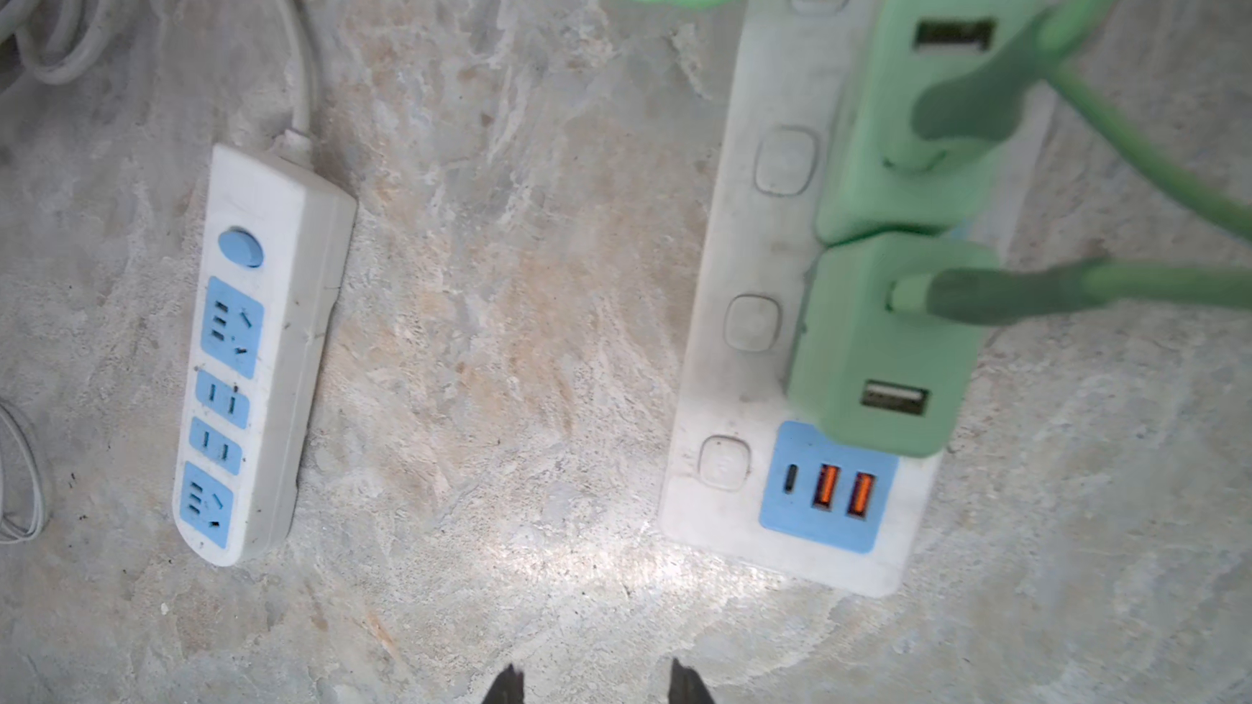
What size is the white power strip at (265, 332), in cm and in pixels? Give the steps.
Actual size ≈ 18.3 cm
Endpoints: (239, 560), (286, 161)
Size in the image = √((286 - 239)² + (560 - 161)²) = 402 px
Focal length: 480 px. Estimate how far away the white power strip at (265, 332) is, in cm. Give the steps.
Depth = focal length · actual size / size in the image = 480 · 18.3 / 402 = 21.9 cm
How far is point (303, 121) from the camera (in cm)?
22.1
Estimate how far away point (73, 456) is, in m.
0.33
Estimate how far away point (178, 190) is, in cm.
25.4
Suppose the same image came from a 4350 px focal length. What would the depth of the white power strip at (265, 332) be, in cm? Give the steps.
Depth = focal length · actual size / size in the image = 4350 · 18.3 / 402 = 198.0 cm
